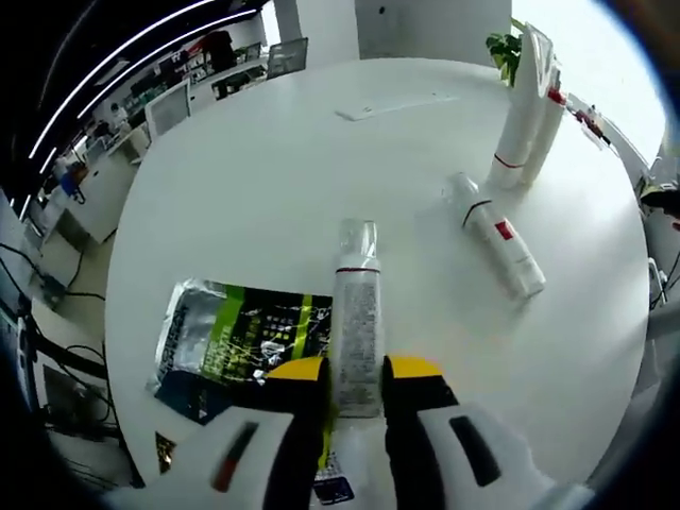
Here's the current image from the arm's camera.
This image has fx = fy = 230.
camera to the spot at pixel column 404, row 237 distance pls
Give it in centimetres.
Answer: 17.4 cm
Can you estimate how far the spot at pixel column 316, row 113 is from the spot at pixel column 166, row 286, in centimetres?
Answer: 34.3 cm
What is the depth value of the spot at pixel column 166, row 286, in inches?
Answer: 6.7 in
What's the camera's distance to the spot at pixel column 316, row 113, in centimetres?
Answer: 32.9 cm
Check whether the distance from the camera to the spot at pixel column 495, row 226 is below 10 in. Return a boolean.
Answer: True
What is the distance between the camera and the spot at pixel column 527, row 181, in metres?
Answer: 0.193 m
